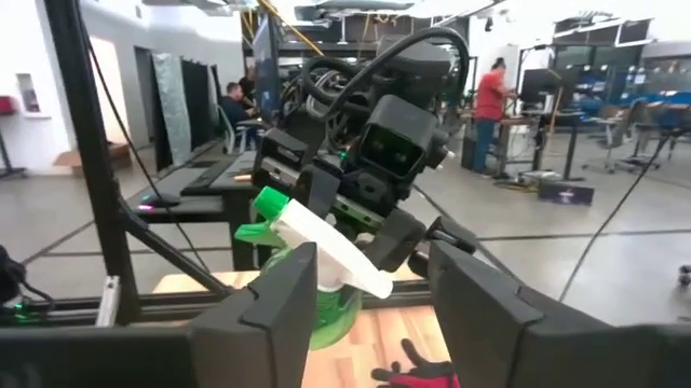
is the white-and-green spray bottle on the right or left of the robot hand in this shot?
left
Would the fingertips overshoot the green cap near x=272, y=201 if the gripper advanced 180 mm? Answer yes or no.
Yes.
Relative to the green cap near x=272, y=201, is the gripper positioned on the left or the right in this image?
right
